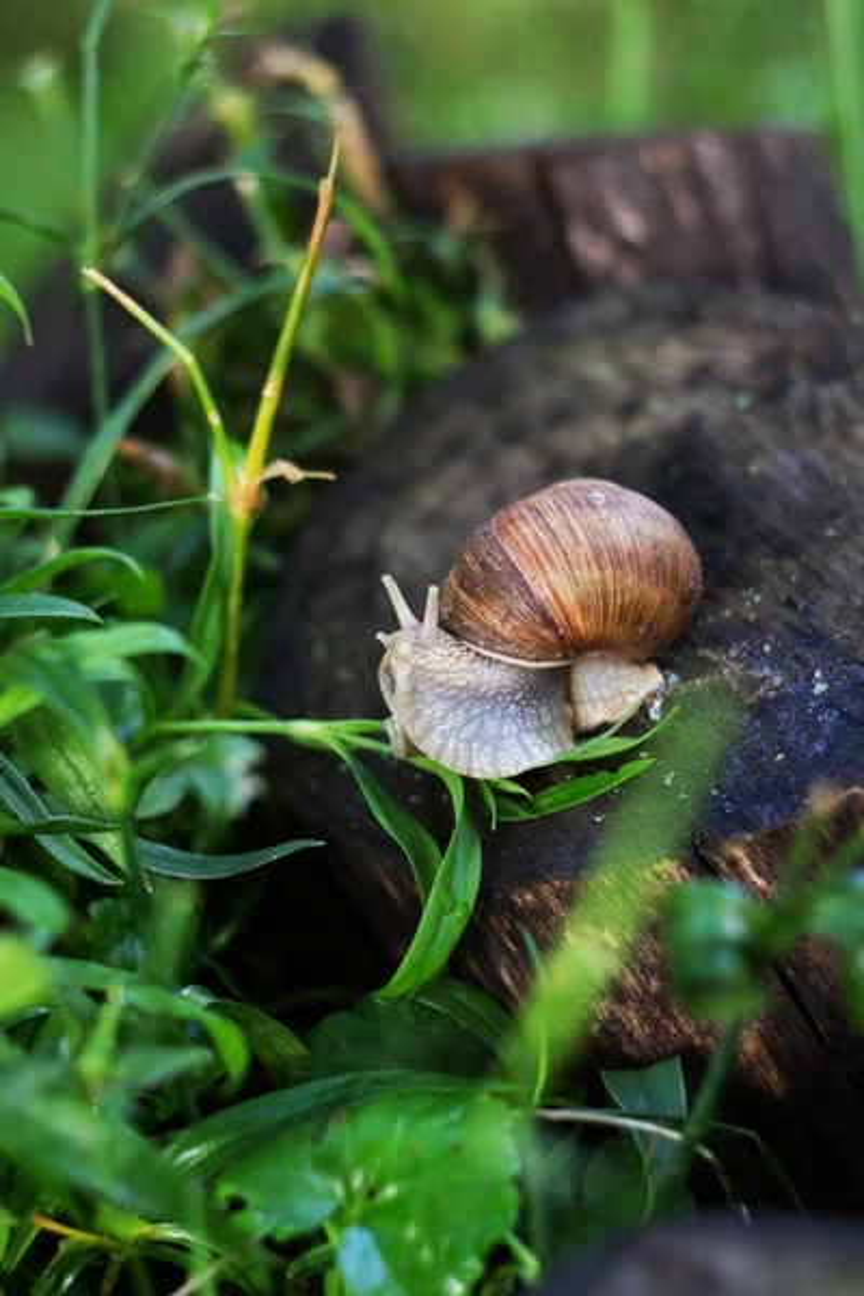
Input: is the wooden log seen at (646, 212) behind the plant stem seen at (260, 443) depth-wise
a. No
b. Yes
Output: b
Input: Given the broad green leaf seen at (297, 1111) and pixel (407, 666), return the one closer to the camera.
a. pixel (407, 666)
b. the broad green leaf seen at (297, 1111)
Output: b
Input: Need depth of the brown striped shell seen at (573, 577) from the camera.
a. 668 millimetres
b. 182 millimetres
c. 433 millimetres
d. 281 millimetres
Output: d
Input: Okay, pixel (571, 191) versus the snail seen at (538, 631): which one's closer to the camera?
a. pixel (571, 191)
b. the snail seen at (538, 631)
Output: b
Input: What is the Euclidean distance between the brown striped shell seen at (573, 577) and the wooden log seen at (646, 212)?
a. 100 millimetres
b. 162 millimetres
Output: b
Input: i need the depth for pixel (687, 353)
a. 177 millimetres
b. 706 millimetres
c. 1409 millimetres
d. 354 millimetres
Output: d
